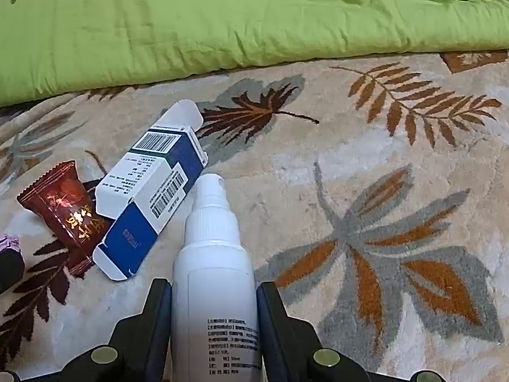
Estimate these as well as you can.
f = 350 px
Which way, left or right, should the brown sachet be dragged across the image to reach the blue-and-white box at (143, 191)?
=> right
Would the gripper, opening to 9 cm, be wide enough for the blue-and-white box at (143, 191)? Return a boolean.
=> True
